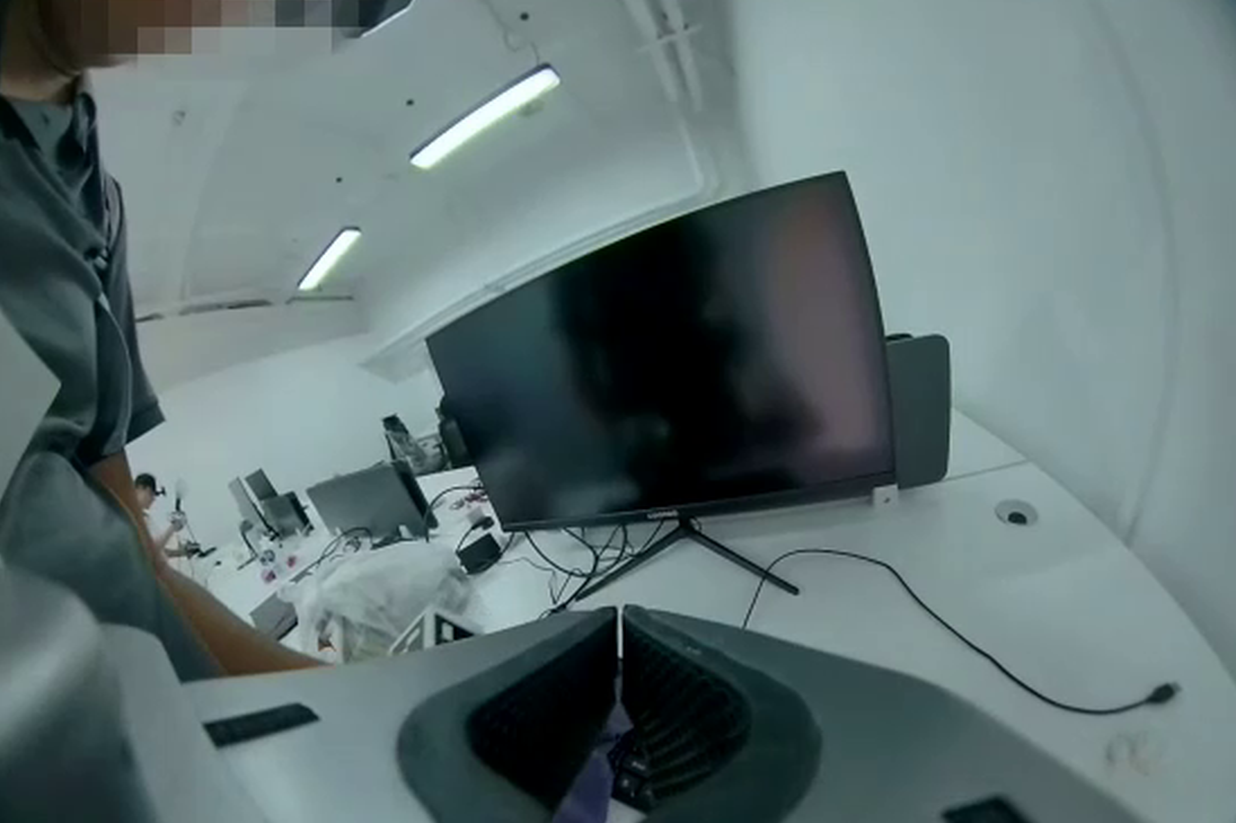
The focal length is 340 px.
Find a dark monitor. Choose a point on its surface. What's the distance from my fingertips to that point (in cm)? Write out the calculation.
Where the fingertips would meet: at (603, 597), depth ~ 10.7 cm
Dark monitor: at (671, 366), depth ~ 39.5 cm
Forward = object depth - fingertip depth = 39.5 - 10.7 = 28.8 cm
Right of the fingertips ~ 6.2 cm
Down from the fingertips ~ -13.7 cm
Total distance = sqrt(forward**2 + right**2 + down**2) = sqrt(28.8**2 + 6.2**2 + (-13.7)**2) = 32.5 cm
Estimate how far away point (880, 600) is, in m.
0.33
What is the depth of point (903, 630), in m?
0.28
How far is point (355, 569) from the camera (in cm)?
44.8
